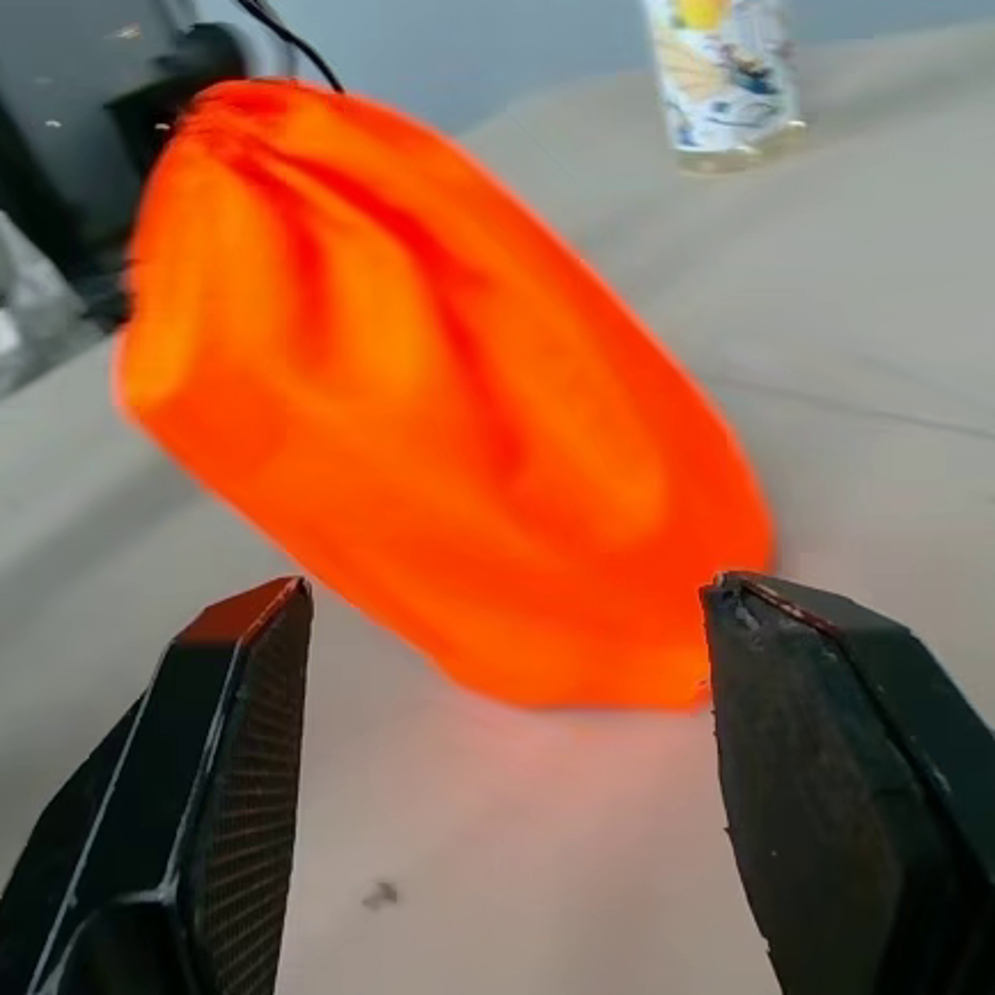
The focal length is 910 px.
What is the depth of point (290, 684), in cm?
8.9
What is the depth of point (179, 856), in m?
0.059
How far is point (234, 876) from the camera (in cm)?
6.6
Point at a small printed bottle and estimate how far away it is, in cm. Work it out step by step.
Pixel: (718, 56)
Edge pixels: (656, 72), (790, 50)
Size in the image = √((790 − 656)² + (72 − 50)²) = 136 px
Real size ≈ 6.5 cm
Depth = focal length × real size ÷ size in the image = 910 × 6.5 ÷ 136 = 43.5 cm
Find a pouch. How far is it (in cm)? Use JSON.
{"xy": [434, 427], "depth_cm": 17.3}
